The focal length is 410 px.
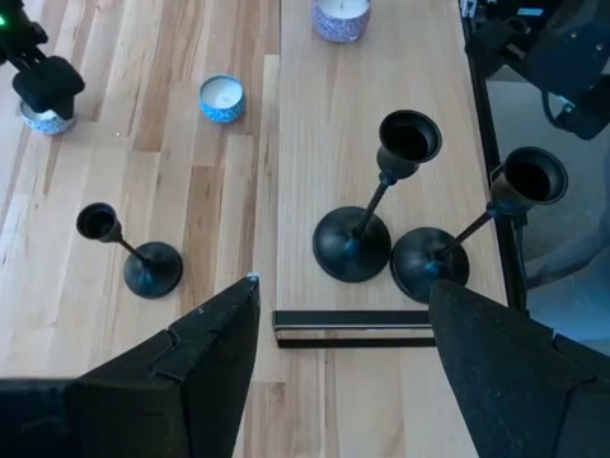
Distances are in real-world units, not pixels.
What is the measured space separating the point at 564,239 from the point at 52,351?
5.224 feet

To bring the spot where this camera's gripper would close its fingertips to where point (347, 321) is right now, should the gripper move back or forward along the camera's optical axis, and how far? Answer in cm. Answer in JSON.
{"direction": "forward", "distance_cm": 20.8}

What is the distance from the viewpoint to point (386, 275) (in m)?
0.36

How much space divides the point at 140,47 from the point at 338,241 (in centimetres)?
48.1

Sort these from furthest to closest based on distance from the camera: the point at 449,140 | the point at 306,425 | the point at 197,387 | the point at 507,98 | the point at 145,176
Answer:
1. the point at 507,98
2. the point at 145,176
3. the point at 306,425
4. the point at 449,140
5. the point at 197,387

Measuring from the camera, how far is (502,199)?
217 millimetres

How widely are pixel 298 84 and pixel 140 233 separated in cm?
26.8

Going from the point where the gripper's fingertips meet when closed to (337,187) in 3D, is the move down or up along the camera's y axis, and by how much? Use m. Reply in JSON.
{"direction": "up", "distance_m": 0.059}

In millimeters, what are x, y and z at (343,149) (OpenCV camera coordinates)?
(38, -78, 405)

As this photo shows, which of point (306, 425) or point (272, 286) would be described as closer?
point (306, 425)

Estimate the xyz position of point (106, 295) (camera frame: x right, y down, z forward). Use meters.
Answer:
(-0.237, 0.079, 0.488)

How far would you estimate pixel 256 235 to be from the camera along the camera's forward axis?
0.53m

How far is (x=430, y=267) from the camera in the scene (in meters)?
0.34

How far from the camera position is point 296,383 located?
464 millimetres

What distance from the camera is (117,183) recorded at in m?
0.54

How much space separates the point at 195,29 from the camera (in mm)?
640

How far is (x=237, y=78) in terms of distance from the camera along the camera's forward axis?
61.1 centimetres

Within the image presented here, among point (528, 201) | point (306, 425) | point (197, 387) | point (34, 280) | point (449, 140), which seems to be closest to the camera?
point (197, 387)

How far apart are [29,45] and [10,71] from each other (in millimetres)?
200

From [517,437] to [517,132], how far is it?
181.0 cm

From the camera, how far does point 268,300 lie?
0.50 m

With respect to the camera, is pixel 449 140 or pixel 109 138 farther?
pixel 109 138

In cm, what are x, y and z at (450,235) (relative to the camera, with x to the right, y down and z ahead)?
(13.0, 0.6, 36.6)

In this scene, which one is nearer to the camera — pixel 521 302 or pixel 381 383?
pixel 381 383

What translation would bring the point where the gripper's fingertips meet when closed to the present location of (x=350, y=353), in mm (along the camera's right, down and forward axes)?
(42, 125, 370)

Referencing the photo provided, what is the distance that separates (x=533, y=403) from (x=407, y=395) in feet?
1.44

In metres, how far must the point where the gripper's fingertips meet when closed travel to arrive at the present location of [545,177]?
0.16
